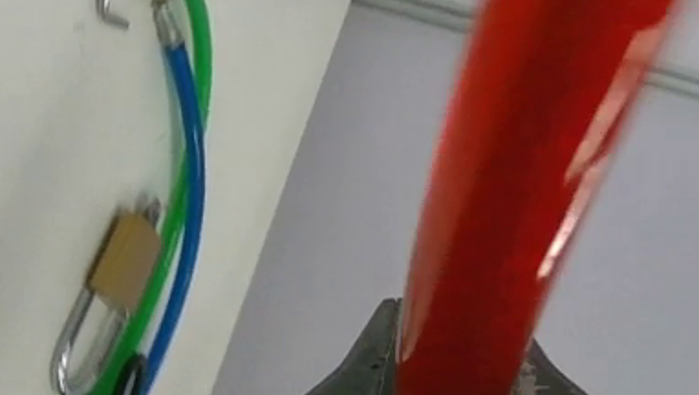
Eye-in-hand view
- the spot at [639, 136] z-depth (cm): 99.0
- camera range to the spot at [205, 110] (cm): 54.5
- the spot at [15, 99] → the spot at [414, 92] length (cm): 70.7
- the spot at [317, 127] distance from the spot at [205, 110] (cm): 47.2
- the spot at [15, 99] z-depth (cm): 36.2
